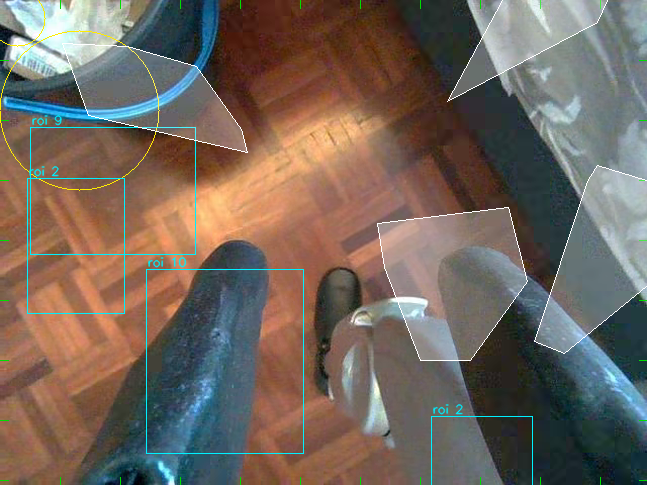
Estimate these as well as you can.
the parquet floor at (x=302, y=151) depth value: 0.65 m
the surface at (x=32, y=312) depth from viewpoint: 0.64 m
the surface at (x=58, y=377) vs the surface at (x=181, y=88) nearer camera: the surface at (x=181, y=88)
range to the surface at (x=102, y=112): 0.40 m
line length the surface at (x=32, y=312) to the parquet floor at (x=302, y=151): 0.51 m
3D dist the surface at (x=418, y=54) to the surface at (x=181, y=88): 0.39 m
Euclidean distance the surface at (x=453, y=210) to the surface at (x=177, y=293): 0.46 m
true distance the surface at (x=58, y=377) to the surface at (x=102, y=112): 0.47 m
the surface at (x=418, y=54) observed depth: 0.65 m
